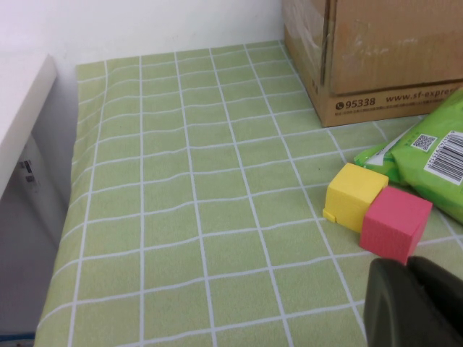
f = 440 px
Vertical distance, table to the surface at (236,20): 0.035 m
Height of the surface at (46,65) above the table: 0.016 m
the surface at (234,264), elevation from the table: 0.000 m
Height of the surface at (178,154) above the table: 0.000 m
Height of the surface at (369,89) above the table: 0.046 m
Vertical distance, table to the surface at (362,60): 0.080 m
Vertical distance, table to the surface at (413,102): 0.020 m
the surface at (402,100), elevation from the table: 0.024 m
